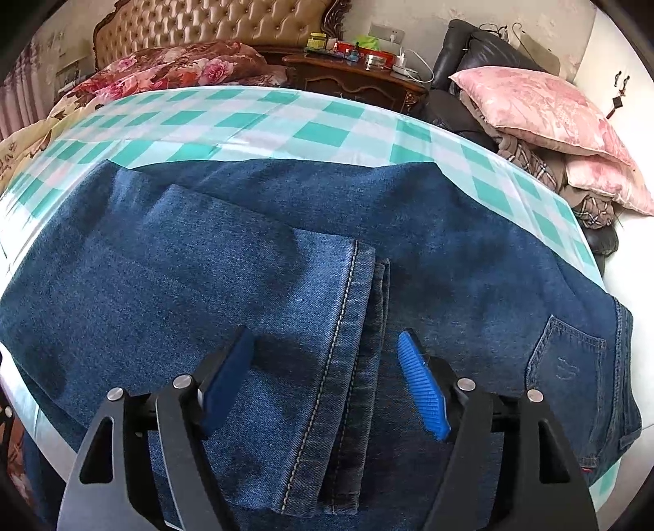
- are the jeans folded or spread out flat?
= They're folded, with the legs doubled back over the rest.
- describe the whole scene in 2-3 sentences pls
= A two-jaw gripper with blue pads reaches over blue denim laid on a checked cloth in a bedroom. Behind it are a bed with a tufted headboard, a wooden nightstand with small items on it, and a dark seat piled with pink cushions.
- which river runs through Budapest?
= The Danube
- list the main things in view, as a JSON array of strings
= ["denim jeans", "checked cloth", "gripper jaws", "bed with tufted headboard", "floral bedding", "nightstand", "black armchair", "pink cushions", "white cable", "curtain"]
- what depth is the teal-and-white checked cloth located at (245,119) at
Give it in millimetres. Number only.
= 281
